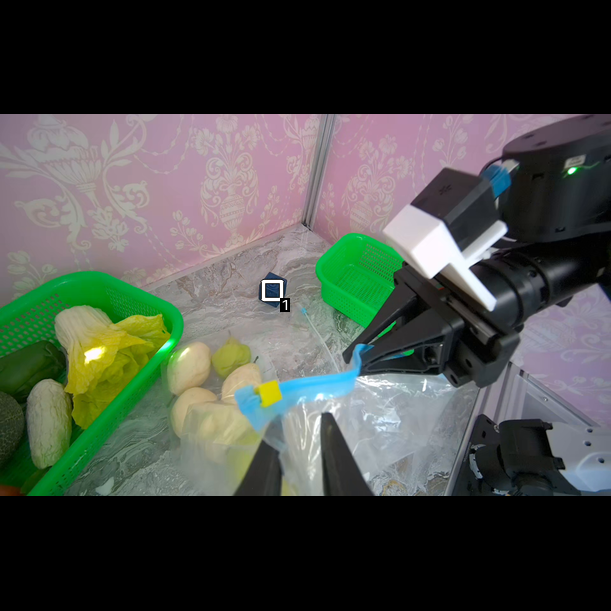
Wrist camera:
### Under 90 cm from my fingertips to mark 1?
Yes

